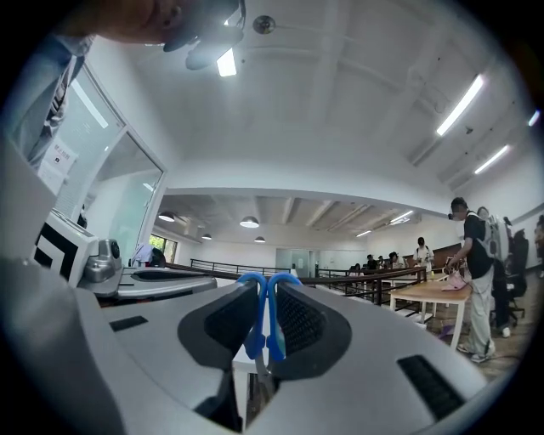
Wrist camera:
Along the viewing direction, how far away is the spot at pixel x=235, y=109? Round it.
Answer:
Its depth is about 6 ft.
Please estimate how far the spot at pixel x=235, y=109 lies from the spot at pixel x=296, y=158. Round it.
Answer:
They're about 5 ft apart.
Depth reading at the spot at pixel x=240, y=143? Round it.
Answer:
Close to 7 ft.
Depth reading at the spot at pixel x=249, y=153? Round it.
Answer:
Looks like 7 ft.
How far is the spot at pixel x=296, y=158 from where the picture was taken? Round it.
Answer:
6 ft or so.
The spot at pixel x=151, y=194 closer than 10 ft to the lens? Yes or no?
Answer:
Yes.
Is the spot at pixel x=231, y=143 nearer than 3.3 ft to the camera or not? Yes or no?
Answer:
No.
